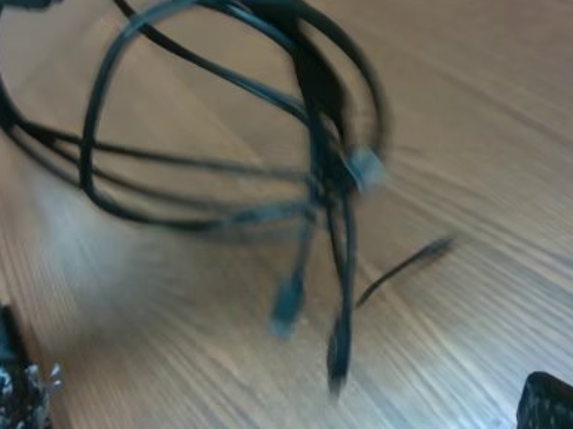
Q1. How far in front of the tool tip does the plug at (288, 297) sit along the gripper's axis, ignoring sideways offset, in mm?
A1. 334 millimeters

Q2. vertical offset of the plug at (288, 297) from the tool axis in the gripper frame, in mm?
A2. down: 200 millimeters

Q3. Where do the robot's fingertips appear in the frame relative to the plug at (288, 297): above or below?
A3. below

